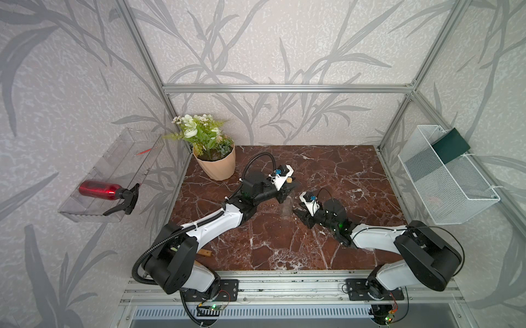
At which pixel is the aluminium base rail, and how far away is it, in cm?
(246, 288), 76.6 cm
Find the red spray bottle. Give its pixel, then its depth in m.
(101, 189), 0.551 m
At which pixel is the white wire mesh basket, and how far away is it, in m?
(459, 193), 0.610 m
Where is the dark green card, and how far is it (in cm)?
(449, 147), 73.4 cm
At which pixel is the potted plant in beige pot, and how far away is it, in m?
(214, 152), 1.037 m
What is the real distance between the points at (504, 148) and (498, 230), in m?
0.25
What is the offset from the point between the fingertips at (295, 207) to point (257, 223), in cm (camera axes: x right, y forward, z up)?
-16.7, 6.1, -8.8
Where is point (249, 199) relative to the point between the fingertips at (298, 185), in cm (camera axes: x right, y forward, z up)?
-17.2, -12.4, -3.2
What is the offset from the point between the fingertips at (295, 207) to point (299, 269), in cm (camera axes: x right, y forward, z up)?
1.0, -5.8, -23.5
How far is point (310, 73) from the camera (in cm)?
93.1
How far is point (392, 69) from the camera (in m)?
0.92
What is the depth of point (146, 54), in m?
0.83
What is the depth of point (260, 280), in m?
0.79
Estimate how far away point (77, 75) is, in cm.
57.9
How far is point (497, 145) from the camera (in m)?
0.62
